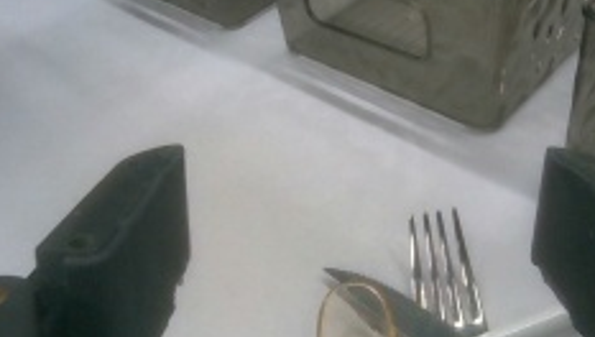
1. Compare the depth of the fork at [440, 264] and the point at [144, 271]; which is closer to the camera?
the point at [144, 271]
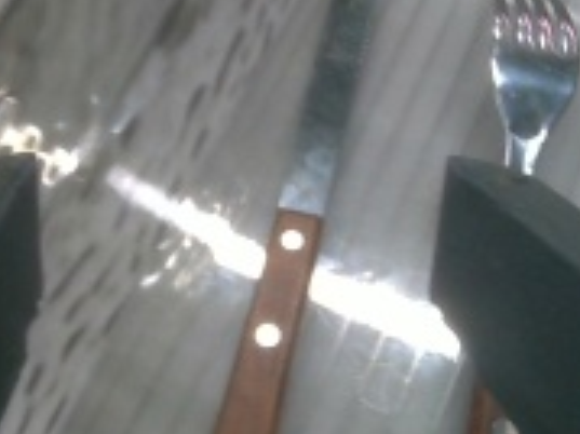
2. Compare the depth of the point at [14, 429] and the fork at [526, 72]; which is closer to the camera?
the point at [14, 429]
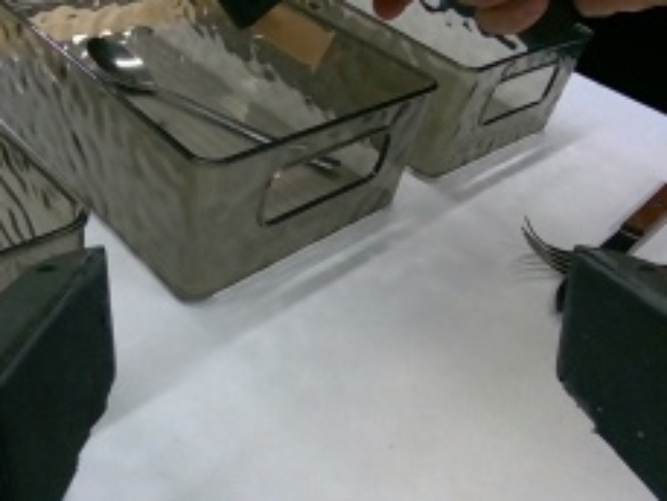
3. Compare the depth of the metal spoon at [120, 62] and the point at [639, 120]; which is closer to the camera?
the metal spoon at [120, 62]
